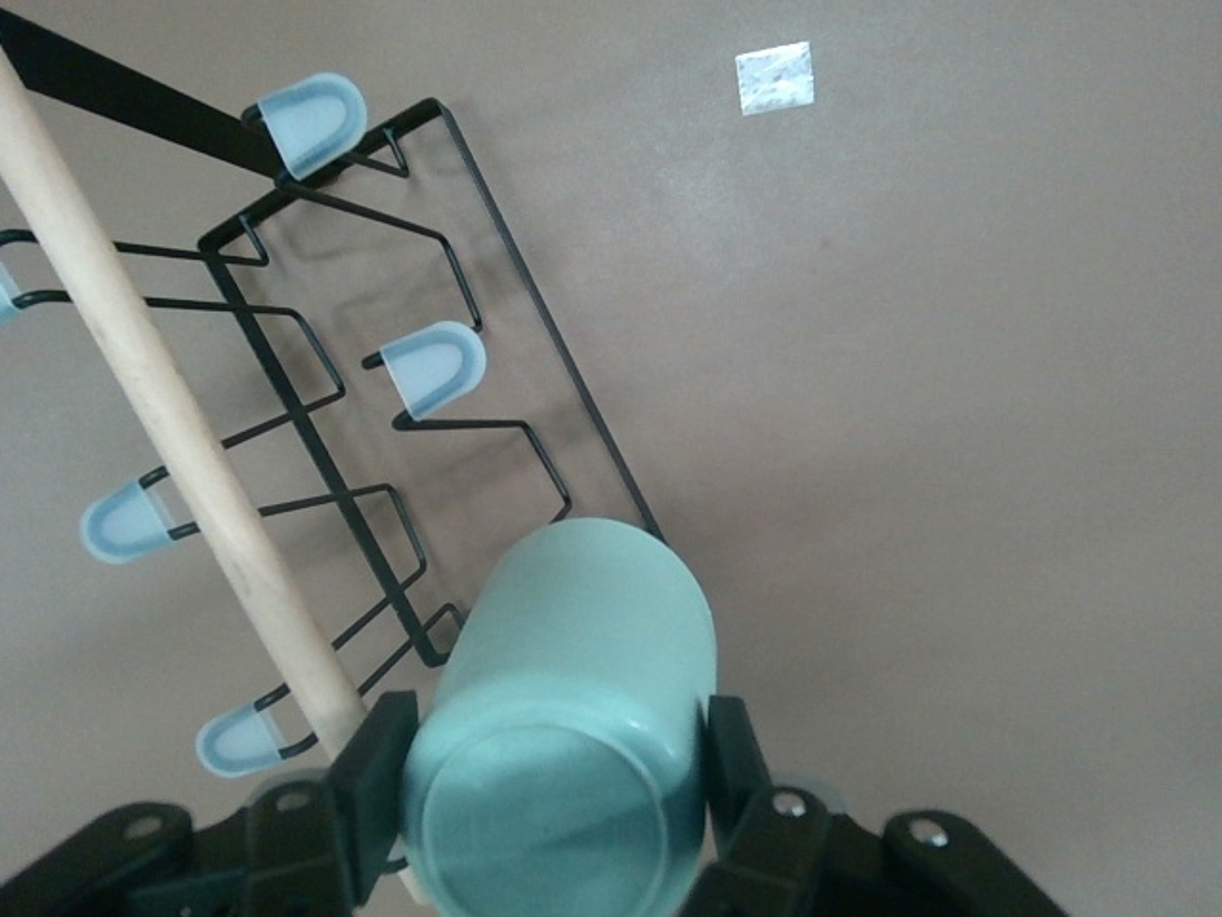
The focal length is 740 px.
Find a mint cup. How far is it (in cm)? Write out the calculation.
Pixel: (554, 791)
Edges: (429, 710), (699, 732)
Size in the image = sqrt((699 - 429)^2 + (732 - 710)^2) = 271 px
True size ≈ 4.9 cm
Distance = focal length * true size / size in the image = 740 * 4.9 / 271 = 13.4 cm
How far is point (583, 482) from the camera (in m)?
0.347
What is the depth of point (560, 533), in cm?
20.3
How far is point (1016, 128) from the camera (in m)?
0.298
